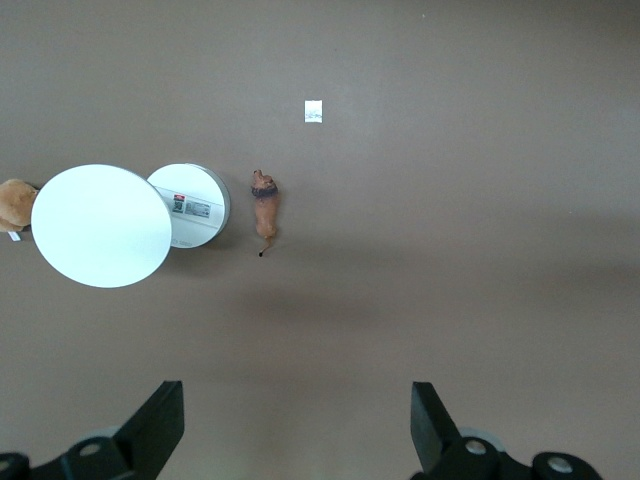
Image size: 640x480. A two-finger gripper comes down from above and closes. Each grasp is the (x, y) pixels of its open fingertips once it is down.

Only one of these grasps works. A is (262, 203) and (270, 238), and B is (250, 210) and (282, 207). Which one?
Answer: B

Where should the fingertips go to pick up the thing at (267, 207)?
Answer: [[243, 198], [289, 200]]

